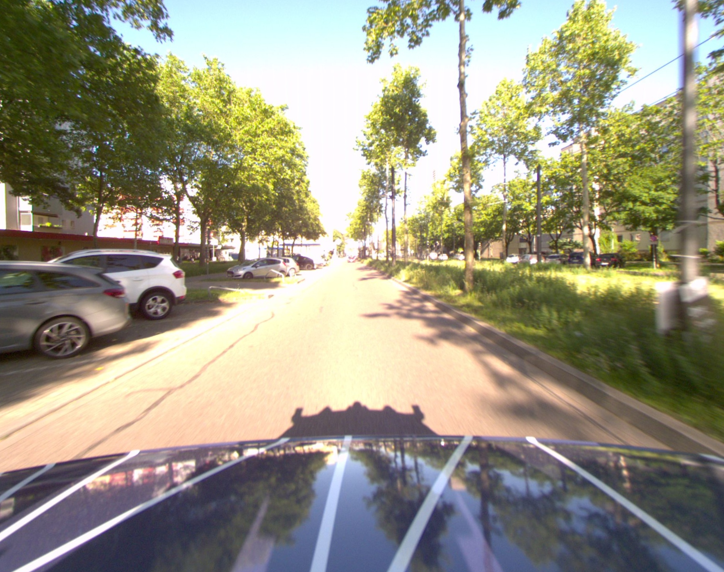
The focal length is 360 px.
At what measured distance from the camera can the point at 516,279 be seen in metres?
10.2

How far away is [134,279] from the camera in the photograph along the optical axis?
813 centimetres

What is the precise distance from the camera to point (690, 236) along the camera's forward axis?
134 inches

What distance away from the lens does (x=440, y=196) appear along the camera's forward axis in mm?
59777

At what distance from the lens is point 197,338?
746 cm

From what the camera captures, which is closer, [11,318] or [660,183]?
[11,318]

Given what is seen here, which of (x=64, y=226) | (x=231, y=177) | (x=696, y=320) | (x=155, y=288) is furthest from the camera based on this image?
(x=64, y=226)

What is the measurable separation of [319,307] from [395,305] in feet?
7.90

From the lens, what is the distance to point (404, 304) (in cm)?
1143

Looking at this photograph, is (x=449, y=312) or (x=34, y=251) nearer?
(x=449, y=312)

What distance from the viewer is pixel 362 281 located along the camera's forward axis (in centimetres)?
2059

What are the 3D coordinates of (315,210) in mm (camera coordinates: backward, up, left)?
(-67004, 14614, 9067)

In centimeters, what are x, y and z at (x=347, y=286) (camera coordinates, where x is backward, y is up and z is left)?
(-1856, 2, 79)

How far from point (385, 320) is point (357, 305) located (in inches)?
104

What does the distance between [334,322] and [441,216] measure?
223 ft

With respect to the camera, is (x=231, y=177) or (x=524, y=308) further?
(x=231, y=177)

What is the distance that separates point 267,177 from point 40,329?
25228 millimetres

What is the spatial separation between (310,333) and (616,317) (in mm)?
6271

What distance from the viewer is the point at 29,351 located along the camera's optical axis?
5.03m

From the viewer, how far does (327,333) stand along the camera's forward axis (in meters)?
7.74

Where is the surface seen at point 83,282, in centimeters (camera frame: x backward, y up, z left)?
(-561, 6, 453)

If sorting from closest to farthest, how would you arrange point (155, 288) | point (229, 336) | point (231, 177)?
1. point (229, 336)
2. point (155, 288)
3. point (231, 177)

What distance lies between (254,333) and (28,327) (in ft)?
12.5
